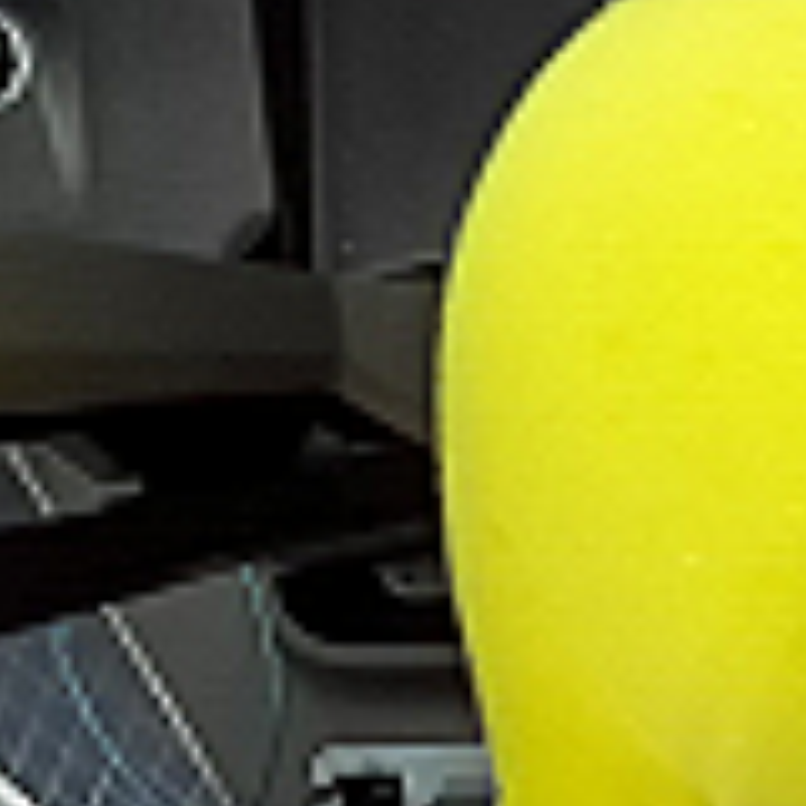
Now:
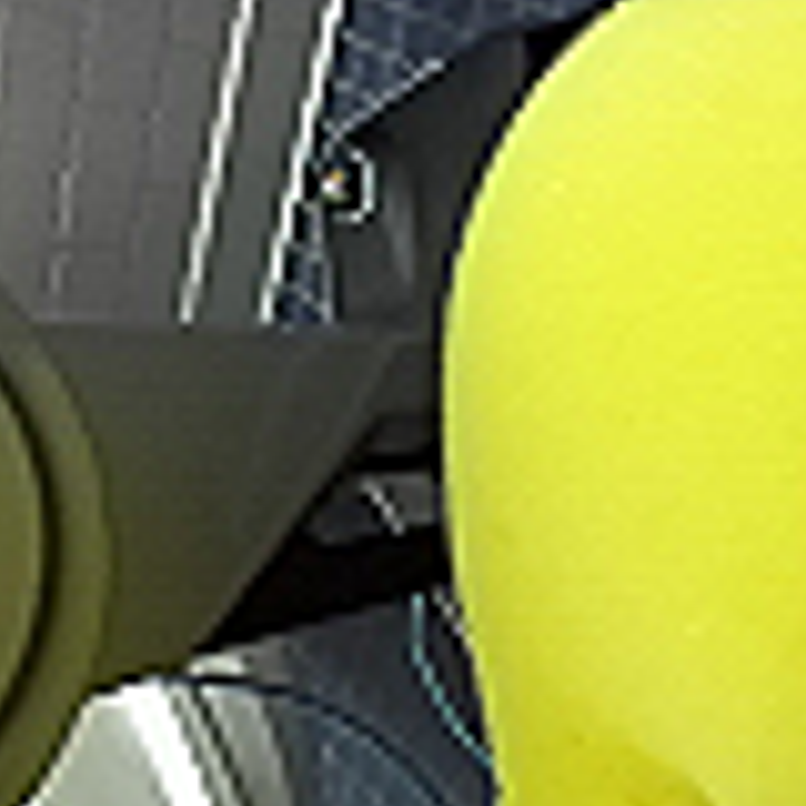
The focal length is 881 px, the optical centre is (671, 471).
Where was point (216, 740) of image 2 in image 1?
out of view
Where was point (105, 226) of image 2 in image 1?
out of view
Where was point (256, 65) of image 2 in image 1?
out of view
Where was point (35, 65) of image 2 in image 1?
out of view
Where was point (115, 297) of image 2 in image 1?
out of view
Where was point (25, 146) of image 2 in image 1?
out of view
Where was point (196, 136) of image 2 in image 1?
out of view
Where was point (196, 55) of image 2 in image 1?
out of view
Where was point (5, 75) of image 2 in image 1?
out of view
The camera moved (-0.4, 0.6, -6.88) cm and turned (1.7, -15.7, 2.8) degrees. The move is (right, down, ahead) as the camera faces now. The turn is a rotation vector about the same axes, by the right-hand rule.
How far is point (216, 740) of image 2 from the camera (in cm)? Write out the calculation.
Same point in image 1: out of view, so can't triangulate
Estimated depth ≈ 63.7 cm
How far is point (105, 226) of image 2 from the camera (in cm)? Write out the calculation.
Same point in image 1: out of view, so can't triangulate
Estimated depth ≈ 104.4 cm
